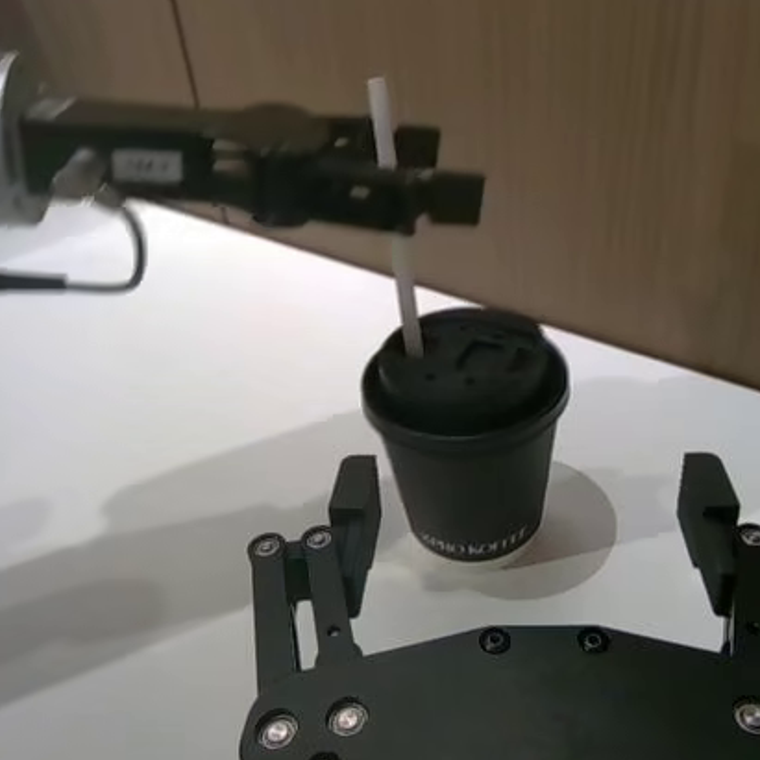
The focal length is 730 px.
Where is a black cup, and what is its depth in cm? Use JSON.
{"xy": [466, 413], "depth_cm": 28.3}
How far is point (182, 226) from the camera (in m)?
0.665
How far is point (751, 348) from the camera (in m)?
0.449
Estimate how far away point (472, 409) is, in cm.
28.3
